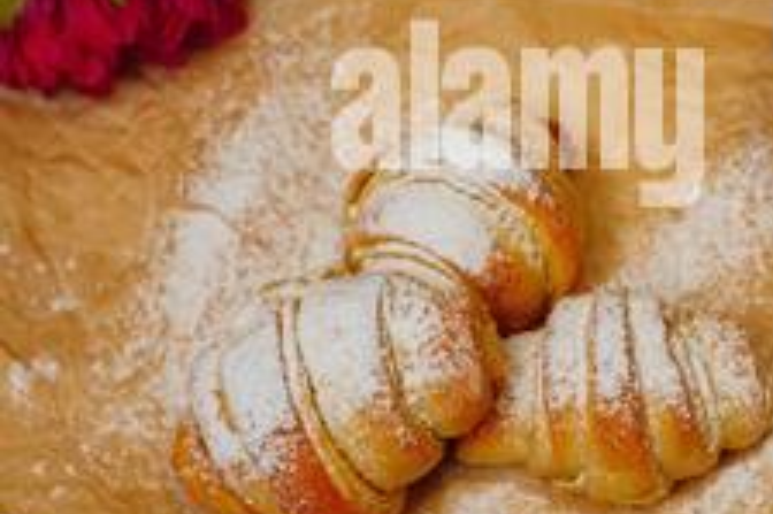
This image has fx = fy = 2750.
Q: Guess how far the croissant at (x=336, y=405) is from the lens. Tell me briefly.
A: I'd say 727 mm.
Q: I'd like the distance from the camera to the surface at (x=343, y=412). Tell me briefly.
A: Estimated at 727 mm.
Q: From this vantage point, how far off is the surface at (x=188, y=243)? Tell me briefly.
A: Roughly 817 mm.
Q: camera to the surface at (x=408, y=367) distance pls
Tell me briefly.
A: About 730 mm.
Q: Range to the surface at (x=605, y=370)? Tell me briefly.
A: Roughly 733 mm.
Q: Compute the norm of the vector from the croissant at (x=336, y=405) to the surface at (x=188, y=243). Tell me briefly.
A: Roughly 110 mm in a straight line.
